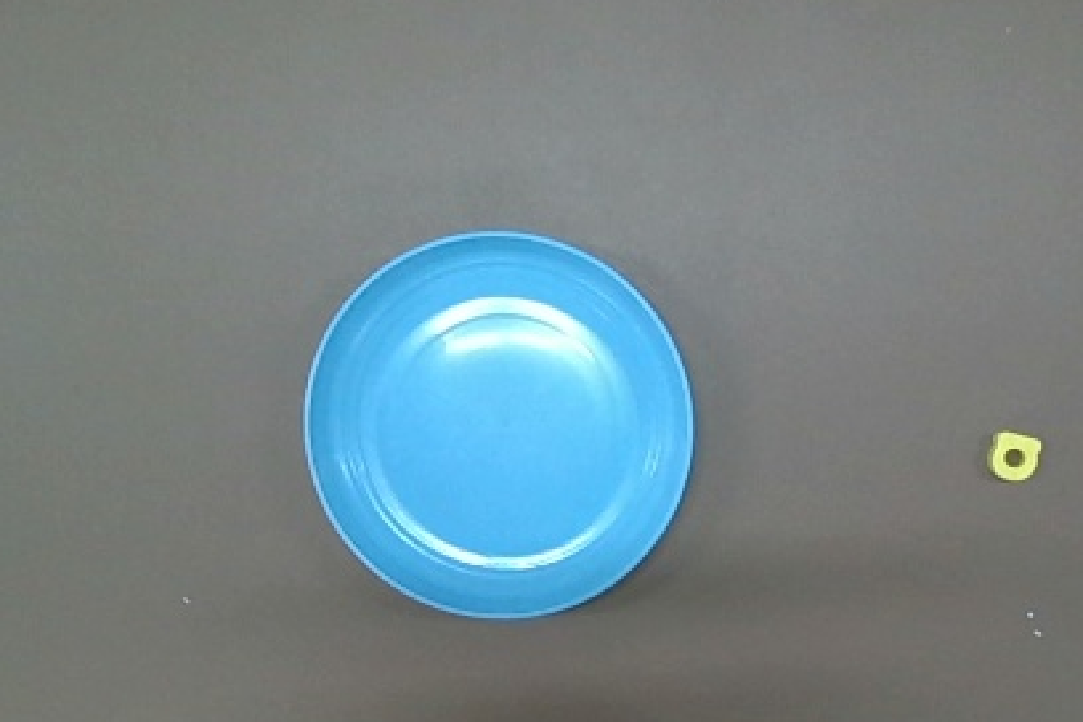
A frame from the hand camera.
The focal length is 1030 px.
Query: Width of the blue plate at (500,426) please.
[a] 9.3 centimeters [b] 29.0 centimeters [c] 19.9 centimeters [d] 13.6 centimeters
Result: c
Query: how far away is the blue plate at (500,426) from the camera in this shot
[a] 113.3 centimeters [b] 53.8 centimeters [c] 164.4 centimeters [d] 78.1 centimeters
Result: b
